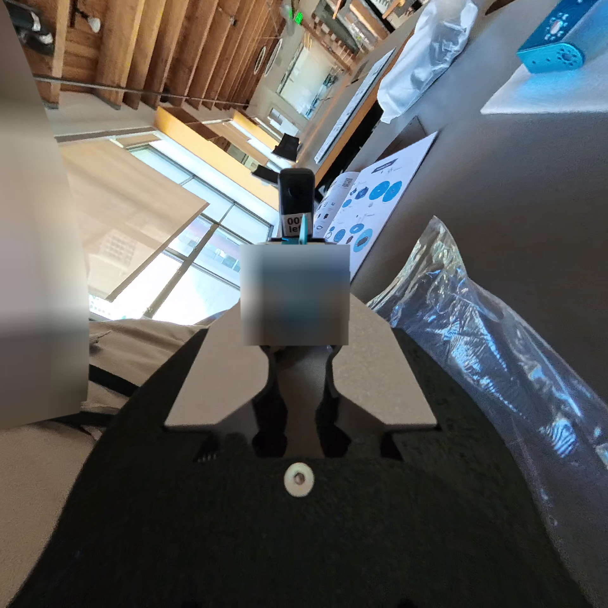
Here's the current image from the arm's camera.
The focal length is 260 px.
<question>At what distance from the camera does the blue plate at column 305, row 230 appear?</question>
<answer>168 mm.</answer>
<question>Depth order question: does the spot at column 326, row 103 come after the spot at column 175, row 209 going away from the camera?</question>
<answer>No.</answer>
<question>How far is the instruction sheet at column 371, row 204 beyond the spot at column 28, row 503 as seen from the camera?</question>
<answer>213 mm.</answer>
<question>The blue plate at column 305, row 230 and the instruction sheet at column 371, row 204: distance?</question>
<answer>293 mm.</answer>
